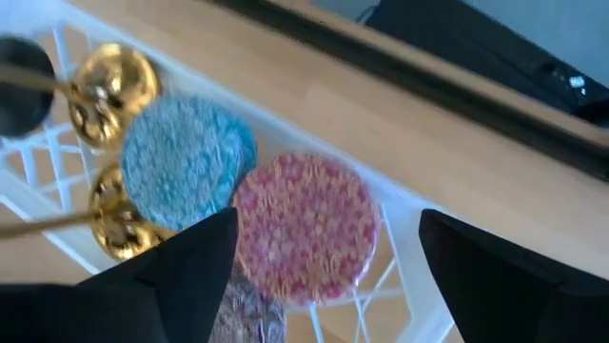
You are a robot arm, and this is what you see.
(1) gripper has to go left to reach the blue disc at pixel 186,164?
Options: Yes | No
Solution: Yes
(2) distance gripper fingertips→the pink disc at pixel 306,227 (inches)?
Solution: 0.7in.
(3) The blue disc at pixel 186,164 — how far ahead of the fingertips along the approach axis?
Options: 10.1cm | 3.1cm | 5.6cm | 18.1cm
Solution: 3.1cm
